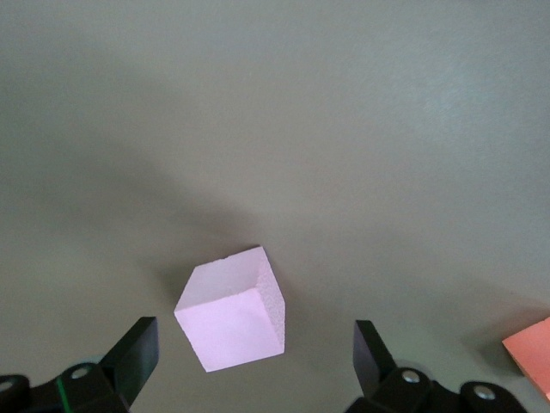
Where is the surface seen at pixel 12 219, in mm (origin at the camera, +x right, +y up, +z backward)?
(-221, -8, -275)

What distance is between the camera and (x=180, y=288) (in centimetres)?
29.8

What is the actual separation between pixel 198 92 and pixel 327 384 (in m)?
0.30

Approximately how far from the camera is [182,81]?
0.24m

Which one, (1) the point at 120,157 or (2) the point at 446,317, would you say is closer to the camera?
(1) the point at 120,157

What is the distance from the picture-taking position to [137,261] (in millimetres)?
289

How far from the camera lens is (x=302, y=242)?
28.2cm

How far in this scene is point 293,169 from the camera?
10.29 inches

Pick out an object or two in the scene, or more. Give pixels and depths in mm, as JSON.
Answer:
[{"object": "orange cube", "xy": [531, 353], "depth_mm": 300}]

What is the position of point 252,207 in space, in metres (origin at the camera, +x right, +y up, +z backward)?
(-0.021, 0.002, -0.272)

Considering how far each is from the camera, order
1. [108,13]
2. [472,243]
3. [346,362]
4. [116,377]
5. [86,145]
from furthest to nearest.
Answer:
[346,362], [472,243], [86,145], [108,13], [116,377]

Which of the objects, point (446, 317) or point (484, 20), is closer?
point (484, 20)

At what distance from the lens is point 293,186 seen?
26.6cm

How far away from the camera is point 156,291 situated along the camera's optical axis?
0.30 m

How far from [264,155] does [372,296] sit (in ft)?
0.53

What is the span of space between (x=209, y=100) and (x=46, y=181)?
14.8 centimetres

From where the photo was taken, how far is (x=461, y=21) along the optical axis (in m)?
0.23

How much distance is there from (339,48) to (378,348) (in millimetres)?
196
